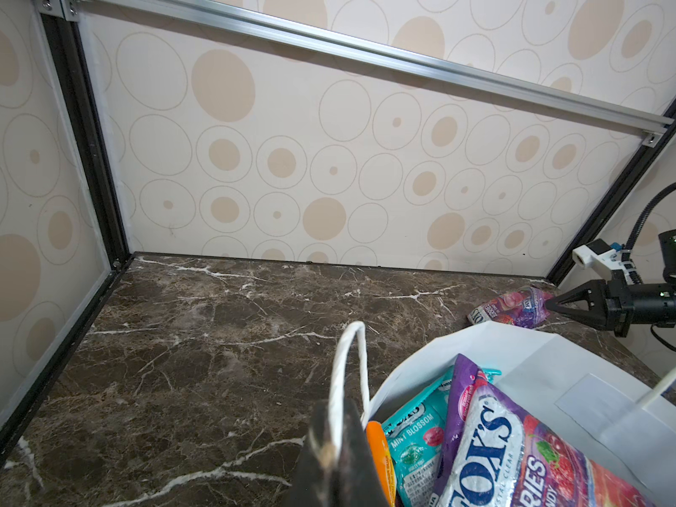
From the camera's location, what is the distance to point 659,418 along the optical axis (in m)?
0.194

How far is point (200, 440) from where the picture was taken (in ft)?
1.142

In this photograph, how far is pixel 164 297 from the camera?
0.512 meters

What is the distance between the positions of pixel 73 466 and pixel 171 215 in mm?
420

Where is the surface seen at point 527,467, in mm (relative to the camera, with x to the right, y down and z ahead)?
(120, 126, 179)

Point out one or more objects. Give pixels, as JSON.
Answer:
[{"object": "white cord handle", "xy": [354, 328]}]

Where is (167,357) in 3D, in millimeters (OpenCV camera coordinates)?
(-258, 148, 424)

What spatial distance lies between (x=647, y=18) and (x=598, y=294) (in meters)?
0.531

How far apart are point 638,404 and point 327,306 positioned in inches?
17.63

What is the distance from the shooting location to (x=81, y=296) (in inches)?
20.25

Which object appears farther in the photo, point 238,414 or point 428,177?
point 428,177

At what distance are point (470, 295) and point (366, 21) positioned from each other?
598mm

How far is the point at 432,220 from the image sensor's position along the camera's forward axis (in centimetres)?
73.8

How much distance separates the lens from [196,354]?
1.435ft

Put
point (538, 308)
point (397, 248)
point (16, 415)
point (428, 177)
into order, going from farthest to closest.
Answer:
1. point (397, 248)
2. point (428, 177)
3. point (538, 308)
4. point (16, 415)

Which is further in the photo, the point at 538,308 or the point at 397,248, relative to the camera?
the point at 397,248

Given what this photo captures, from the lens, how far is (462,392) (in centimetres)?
21.2

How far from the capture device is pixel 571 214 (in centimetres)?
80.6
